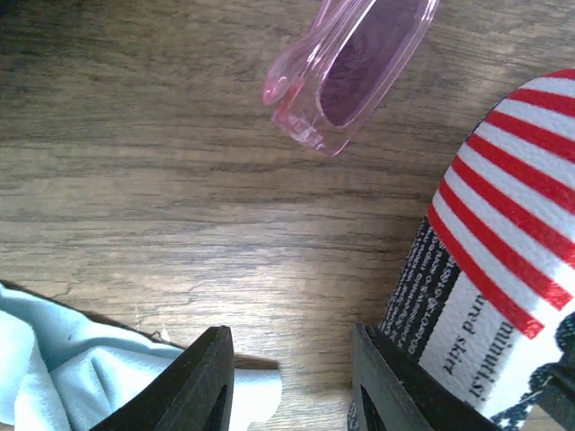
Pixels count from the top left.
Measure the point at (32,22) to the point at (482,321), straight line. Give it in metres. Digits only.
0.155

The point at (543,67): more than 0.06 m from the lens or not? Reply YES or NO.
YES

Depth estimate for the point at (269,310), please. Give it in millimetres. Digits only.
145

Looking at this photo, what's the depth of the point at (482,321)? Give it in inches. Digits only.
3.1

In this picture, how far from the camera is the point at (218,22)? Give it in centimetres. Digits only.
11.8

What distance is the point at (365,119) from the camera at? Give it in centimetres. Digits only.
13.2

